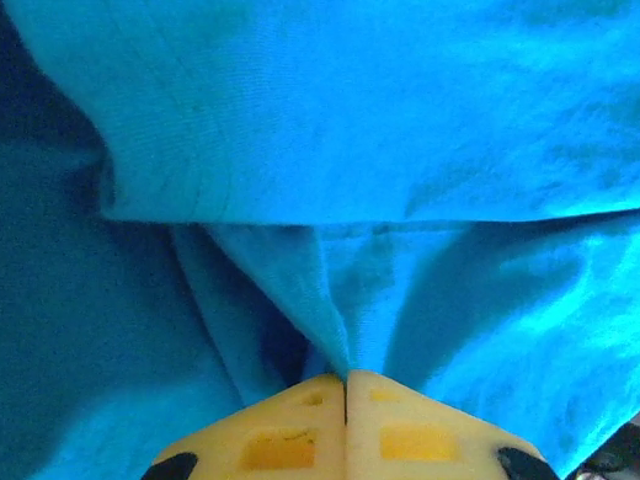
Query: Let me know how far beyond pixel [24, 286] the t-shirt located at [384, 148] sits along the viewing direction. [millimetres] Roughly is fine.
Result: 40
Query: I'm trying to tell which is farther from the camera, pixel [380, 5] or pixel [59, 267].
Result: pixel [380, 5]
Query: I need to know which of pixel [515, 107] and pixel [379, 99] is farther from the camera.
Result: pixel [515, 107]
Query: How far away from the viewer does pixel [367, 187] sit, in millimetres? Roughly is fine.
Result: 126
Query: Estimate, in the real 3D scene, the distance from the t-shirt located at [384, 148] to pixel [515, 107]. [millimetres] Roughly is fine.
Result: 55
Query: What is the depth value of pixel [203, 0], in millimetres? Roughly is fine.
Result: 88
Query: Can you estimate how far pixel [59, 267] is from pixel [379, 99], in millimetres? Roughly is fine.
Result: 85
